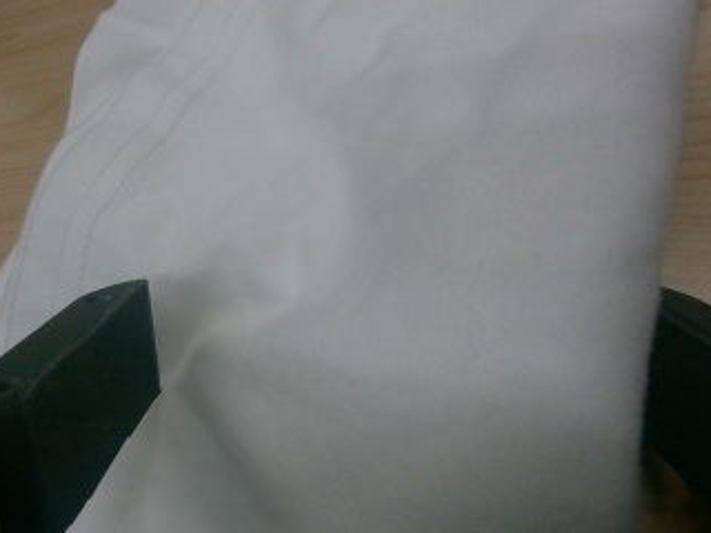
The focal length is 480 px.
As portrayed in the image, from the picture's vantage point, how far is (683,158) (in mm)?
113

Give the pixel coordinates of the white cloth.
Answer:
(387,256)

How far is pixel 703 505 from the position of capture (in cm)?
7.8

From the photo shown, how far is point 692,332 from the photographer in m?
0.071

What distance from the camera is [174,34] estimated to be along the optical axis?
0.155 m

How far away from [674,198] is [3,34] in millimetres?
359

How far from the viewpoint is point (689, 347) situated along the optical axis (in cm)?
7.1

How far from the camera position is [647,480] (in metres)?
0.081

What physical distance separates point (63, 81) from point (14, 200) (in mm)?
70

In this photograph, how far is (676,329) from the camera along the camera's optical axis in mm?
73

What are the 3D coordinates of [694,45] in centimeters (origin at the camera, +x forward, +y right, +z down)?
(12.3, 8.4, -5.5)

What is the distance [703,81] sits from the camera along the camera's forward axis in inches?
4.69

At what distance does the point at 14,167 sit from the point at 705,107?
0.263 meters

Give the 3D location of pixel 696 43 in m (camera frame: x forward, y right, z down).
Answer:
(0.124, 0.085, -0.056)
